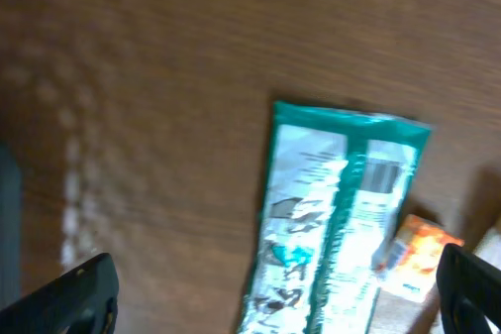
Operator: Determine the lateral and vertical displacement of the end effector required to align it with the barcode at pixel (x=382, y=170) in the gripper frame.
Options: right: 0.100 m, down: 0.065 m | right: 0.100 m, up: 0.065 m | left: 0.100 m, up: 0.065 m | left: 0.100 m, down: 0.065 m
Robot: right: 0.100 m, down: 0.065 m
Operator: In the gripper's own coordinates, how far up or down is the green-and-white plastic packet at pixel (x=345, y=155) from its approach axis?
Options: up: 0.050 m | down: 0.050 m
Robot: down: 0.050 m
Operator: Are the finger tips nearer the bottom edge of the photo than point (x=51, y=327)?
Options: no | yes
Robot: no
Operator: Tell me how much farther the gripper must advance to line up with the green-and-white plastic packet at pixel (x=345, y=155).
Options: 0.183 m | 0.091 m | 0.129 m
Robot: 0.183 m
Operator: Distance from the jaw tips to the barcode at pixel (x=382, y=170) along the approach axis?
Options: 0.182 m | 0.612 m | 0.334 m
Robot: 0.182 m
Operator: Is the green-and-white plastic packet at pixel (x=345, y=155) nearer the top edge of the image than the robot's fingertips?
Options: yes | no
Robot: yes
